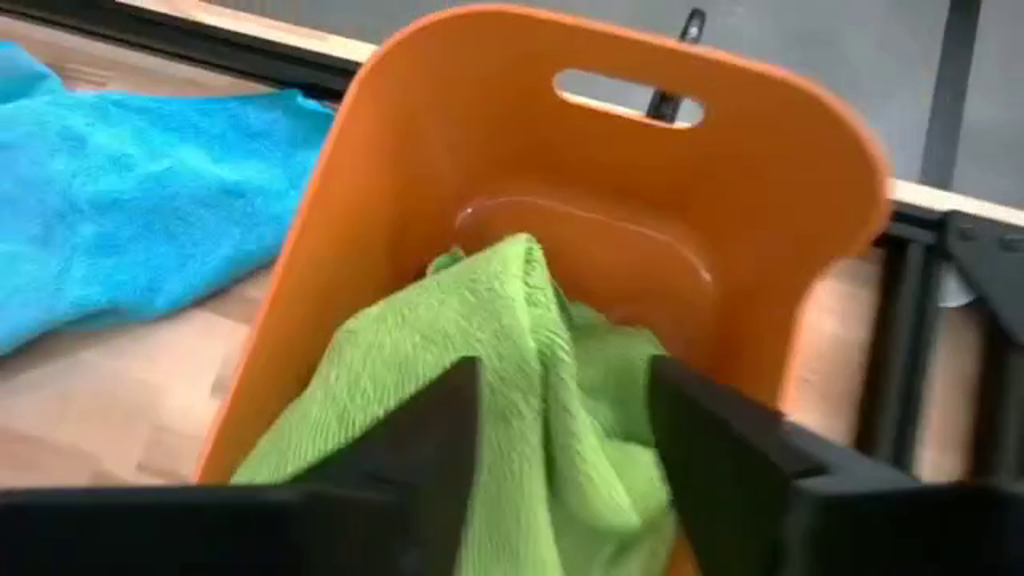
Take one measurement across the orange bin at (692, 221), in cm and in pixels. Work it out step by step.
Actual span ~ 19.9 cm
Edge pixels: (284, 253), (882, 166)
Span in the image = sqrt((882 - 284)**2 + (253 - 166)**2) = 604 px
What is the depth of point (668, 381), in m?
0.093
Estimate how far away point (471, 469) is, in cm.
9.3
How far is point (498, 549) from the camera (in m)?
0.153
